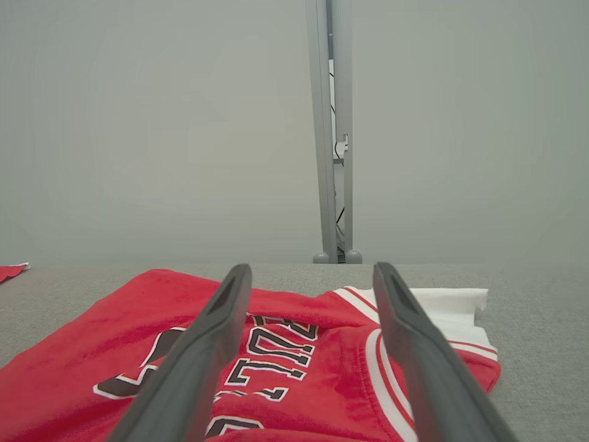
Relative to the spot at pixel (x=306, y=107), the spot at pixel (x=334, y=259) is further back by 12.3 cm.
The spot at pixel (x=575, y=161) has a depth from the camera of 55.2 cm.
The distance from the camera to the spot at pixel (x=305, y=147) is 62.6 cm.
